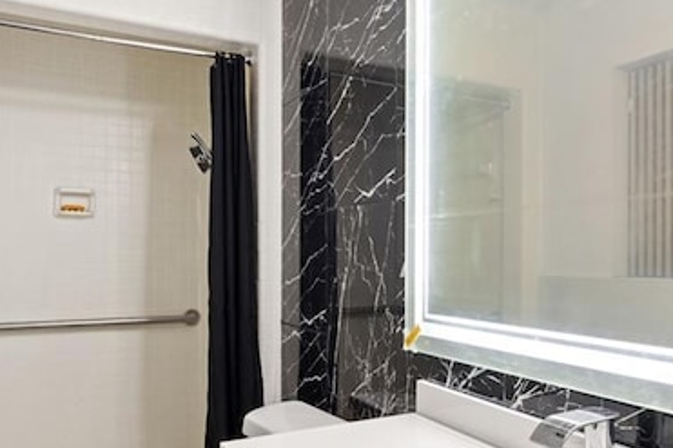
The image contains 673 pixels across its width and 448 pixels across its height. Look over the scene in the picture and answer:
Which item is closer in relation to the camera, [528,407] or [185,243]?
[528,407]

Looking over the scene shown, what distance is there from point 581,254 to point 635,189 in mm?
140

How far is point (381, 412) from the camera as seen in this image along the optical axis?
4.82 feet

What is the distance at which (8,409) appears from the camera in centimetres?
245

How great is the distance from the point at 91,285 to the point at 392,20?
1.81 meters

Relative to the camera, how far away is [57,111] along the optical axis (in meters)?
2.58

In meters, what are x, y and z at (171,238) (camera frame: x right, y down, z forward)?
(-0.76, 0.07, 2.77)

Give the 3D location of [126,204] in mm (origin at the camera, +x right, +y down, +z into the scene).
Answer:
(-929, -84, 2687)

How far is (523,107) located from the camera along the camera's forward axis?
1110 millimetres

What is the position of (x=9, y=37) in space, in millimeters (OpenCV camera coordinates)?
(-1327, -756, 2517)

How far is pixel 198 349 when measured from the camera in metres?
2.80

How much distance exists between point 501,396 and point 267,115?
4.46 feet

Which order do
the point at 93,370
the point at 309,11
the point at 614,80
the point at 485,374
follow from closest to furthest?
1. the point at 614,80
2. the point at 485,374
3. the point at 309,11
4. the point at 93,370

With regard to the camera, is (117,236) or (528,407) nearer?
(528,407)

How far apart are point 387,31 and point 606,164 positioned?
2.45 feet

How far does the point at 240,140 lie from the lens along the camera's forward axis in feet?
6.96

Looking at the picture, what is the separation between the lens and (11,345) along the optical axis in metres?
2.47

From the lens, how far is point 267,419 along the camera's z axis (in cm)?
173

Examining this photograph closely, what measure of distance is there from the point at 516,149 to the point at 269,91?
1215 millimetres

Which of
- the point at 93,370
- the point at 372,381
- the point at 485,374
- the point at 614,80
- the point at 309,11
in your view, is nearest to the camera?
the point at 614,80

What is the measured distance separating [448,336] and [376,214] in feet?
1.33

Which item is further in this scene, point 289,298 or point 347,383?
point 289,298

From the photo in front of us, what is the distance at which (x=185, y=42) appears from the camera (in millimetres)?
2130
